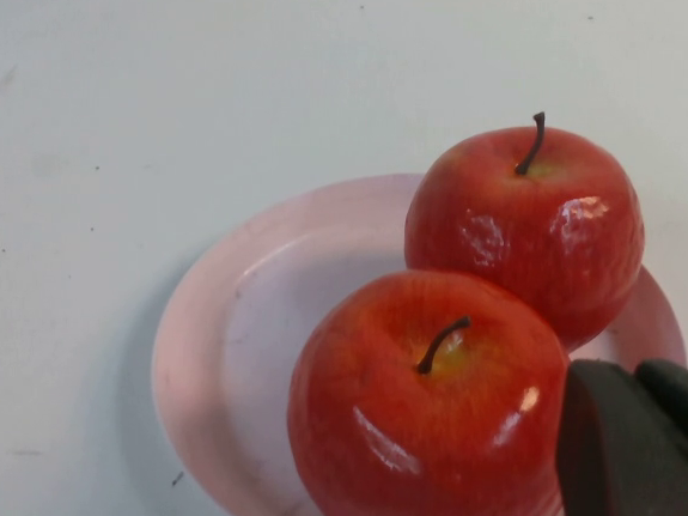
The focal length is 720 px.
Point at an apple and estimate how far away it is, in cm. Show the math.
Location: (530, 210)
Edge pixels: (430, 166), (637, 275)
Size in pixels = sqrt((637 - 430)**2 + (275 - 166)**2) = 234 px
Physical size ~ 7.6 cm
Depth = focal length * physical size / size in pixels = 720 * 7.6 / 234 = 23.4 cm
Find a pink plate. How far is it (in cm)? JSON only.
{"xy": [243, 311], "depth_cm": 29.5}
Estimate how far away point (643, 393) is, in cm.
9.7
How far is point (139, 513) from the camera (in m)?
0.235
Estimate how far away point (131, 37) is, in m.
0.500
